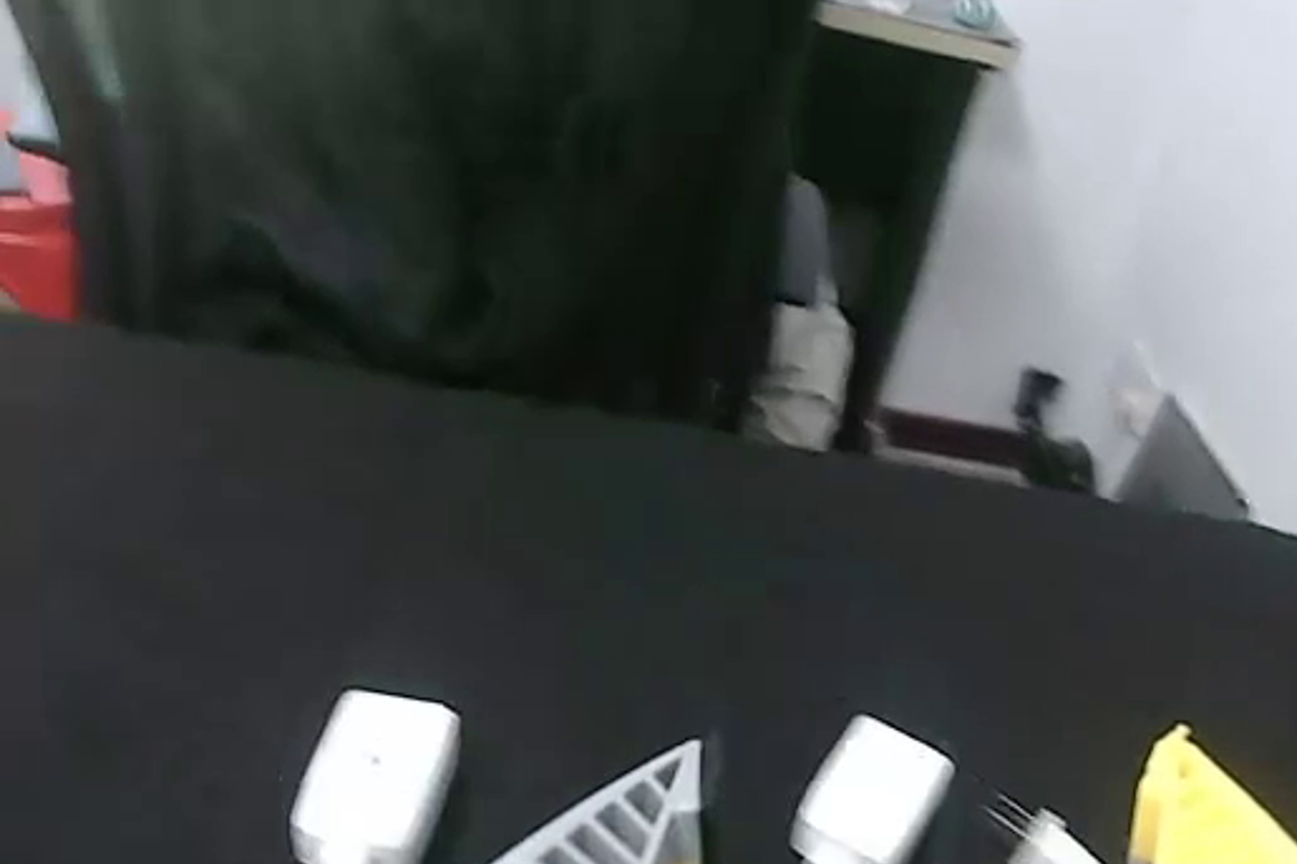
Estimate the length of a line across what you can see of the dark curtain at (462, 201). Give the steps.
Real size ≈ 36.5 cm
Edge pixels: (79, 201), (781, 201)
Apparent size = 781 - 79 = 702 px
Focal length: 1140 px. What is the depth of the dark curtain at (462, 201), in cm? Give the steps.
Distance from the camera = focal length · real size / apparent size = 1140 · 36.5 / 702 = 59.3 cm
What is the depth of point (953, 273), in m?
1.500
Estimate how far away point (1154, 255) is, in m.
1.349
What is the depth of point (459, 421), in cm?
45.9
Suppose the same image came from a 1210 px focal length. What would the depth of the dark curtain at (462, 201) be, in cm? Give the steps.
Distance from the camera = focal length · real size / apparent size = 1210 · 36.5 / 702 = 62.9 cm
